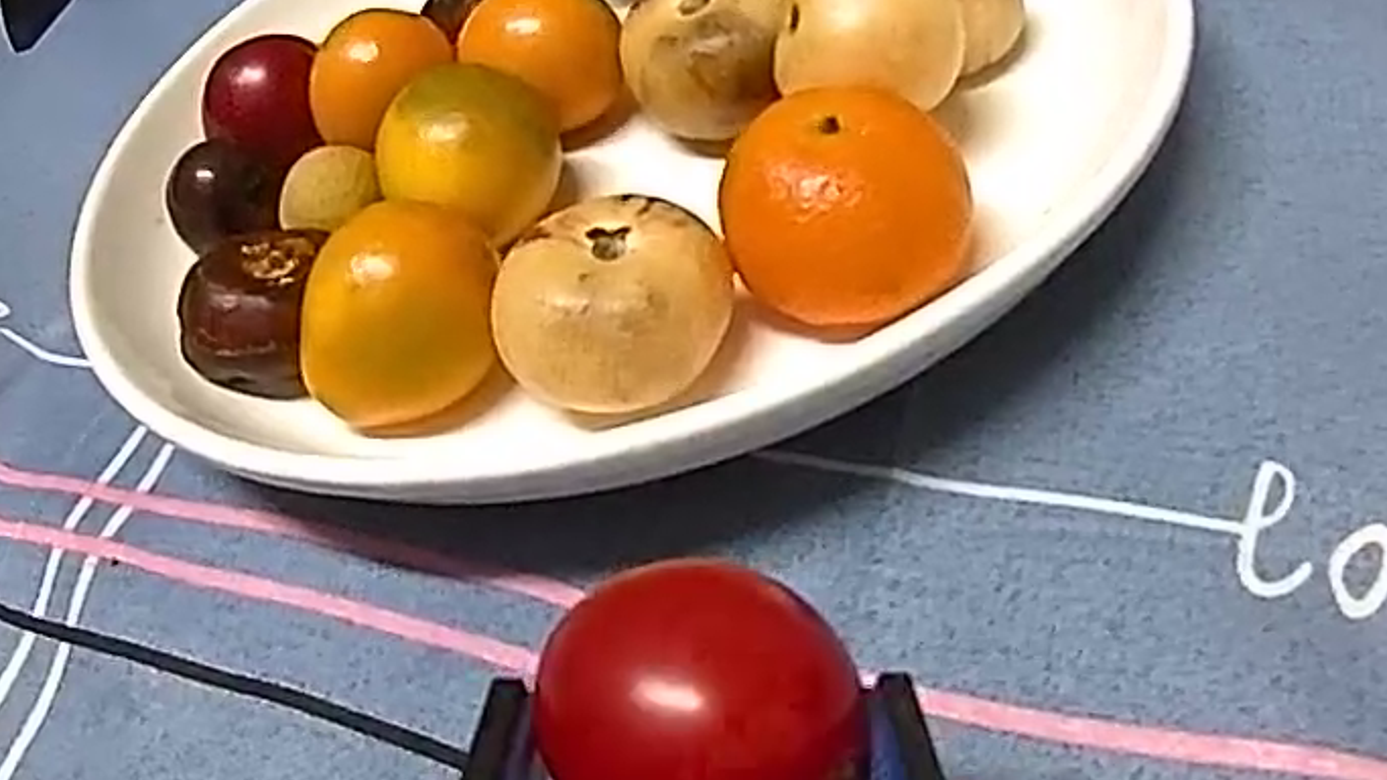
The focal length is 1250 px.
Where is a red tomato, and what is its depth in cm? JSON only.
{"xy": [697, 701], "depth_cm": 10.3}
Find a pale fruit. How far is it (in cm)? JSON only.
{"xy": [878, 23], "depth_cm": 22.1}
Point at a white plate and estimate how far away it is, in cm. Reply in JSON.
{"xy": [1091, 13], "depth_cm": 25.3}
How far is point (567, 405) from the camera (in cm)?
20.7
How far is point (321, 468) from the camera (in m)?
0.19
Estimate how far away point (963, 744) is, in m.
0.17
